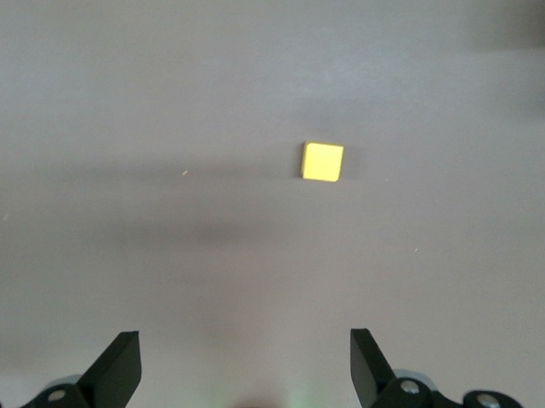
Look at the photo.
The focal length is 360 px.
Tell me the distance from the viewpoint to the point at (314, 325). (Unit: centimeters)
61.8 cm.
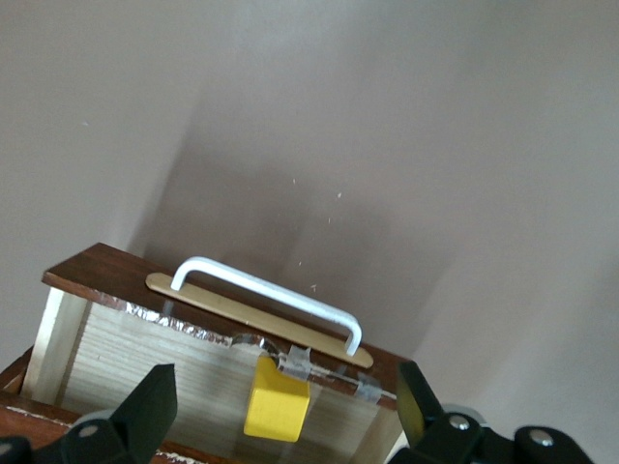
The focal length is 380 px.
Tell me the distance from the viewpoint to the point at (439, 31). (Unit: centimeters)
39.4 cm.
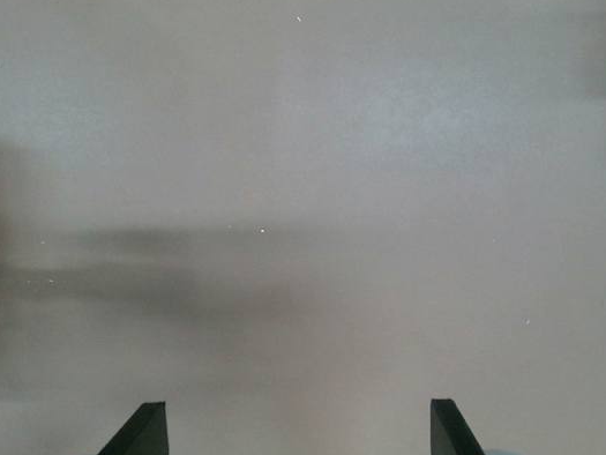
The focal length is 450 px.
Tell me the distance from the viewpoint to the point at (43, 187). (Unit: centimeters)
63.4 cm.
